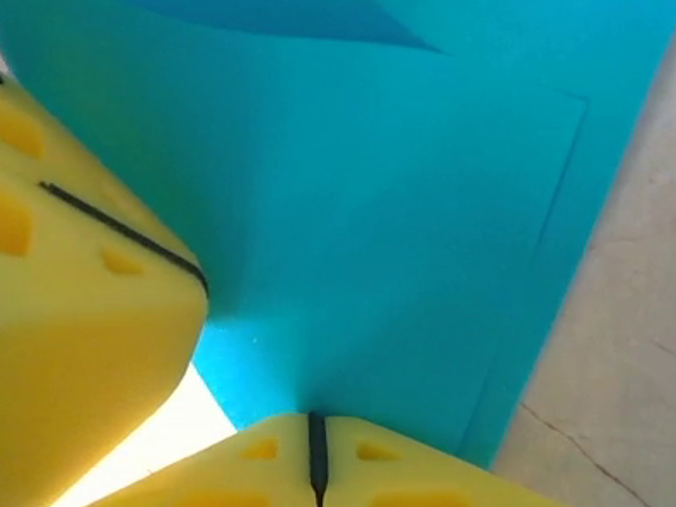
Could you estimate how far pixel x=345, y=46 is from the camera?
6.7 centimeters

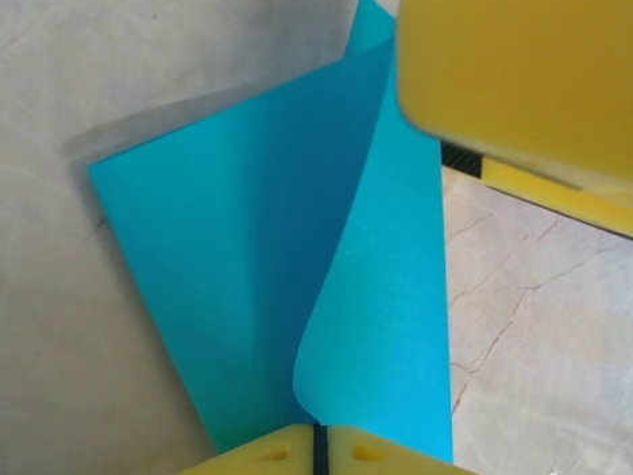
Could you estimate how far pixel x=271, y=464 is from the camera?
7.2 centimeters

